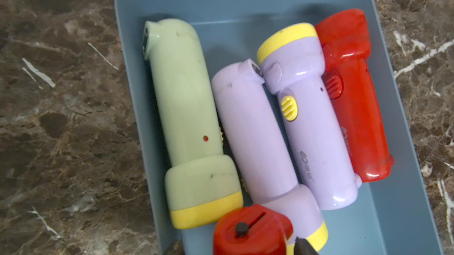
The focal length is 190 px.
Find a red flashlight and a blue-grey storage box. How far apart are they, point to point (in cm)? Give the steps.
Red flashlight: at (343, 33), depth ≈ 14.1 cm
Blue-grey storage box: at (382, 252), depth ≈ 17.5 cm
Difference in the image plane ≈ 17.7 cm
Depth difference = 17.5 − 14.1 = 3.4 cm
Total distance = √(difference in the image plane² + depth difference²) = √(17.7² + 3.4²) = 18.0 cm
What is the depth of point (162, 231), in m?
0.105
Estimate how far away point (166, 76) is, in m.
0.119
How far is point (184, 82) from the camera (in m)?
0.118
